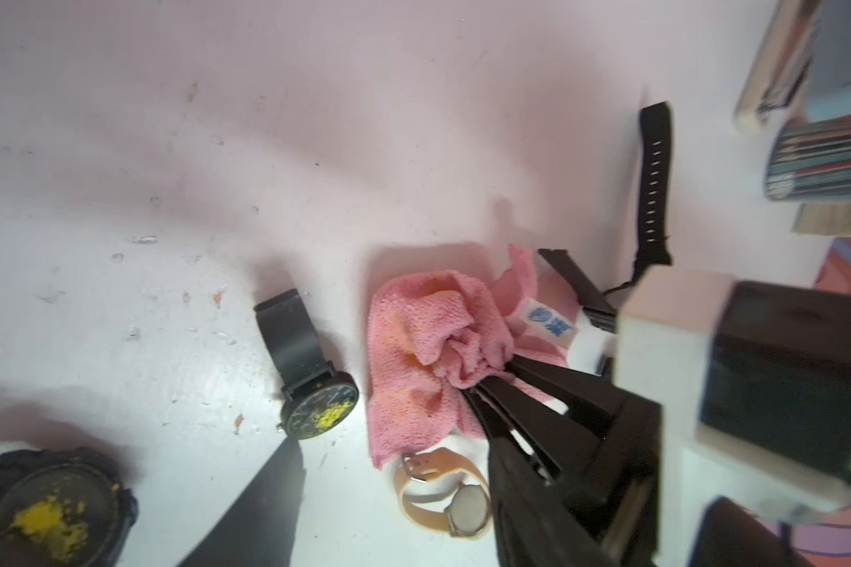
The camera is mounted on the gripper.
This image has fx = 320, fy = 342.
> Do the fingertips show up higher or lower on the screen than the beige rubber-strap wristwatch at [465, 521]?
Higher
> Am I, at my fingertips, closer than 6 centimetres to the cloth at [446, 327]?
No
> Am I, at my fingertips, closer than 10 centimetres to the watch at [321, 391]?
Yes
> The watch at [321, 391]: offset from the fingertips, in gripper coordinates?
3.4 centimetres to the left, then 3.0 centimetres down, then 5.3 centimetres forward
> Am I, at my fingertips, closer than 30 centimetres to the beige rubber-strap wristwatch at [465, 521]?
Yes
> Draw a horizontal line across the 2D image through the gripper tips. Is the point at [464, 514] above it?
No
